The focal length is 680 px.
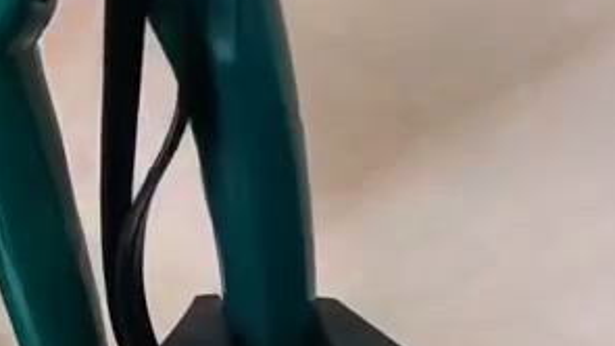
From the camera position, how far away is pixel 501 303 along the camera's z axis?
160 mm

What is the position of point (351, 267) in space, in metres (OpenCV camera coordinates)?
(0.010, 0.022, 0.161)

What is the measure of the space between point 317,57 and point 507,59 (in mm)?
37

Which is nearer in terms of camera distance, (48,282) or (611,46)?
(48,282)

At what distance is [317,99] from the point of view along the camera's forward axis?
0.148 m

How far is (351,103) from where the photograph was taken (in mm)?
147

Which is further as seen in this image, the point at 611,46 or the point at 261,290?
the point at 611,46

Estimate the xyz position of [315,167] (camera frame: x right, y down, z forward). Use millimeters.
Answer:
(1, -1, 154)

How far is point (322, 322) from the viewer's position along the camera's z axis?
9.1cm

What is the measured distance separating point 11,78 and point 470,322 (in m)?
0.119

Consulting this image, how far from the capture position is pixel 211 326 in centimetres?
8.7

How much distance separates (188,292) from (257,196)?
0.096m

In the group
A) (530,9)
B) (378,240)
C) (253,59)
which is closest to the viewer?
(253,59)

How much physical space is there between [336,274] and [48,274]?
84 mm

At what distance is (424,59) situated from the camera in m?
0.143

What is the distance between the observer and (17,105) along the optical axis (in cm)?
8.6

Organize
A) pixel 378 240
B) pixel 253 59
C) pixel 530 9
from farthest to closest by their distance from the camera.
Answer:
pixel 378 240, pixel 530 9, pixel 253 59

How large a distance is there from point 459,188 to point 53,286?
0.302 feet

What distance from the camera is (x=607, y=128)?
14.4 cm

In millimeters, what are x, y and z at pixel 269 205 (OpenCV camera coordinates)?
(-5, 4, 80)

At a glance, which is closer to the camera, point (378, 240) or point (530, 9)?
point (530, 9)

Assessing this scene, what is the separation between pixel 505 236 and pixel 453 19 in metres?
0.048

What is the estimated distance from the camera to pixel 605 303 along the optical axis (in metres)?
0.157
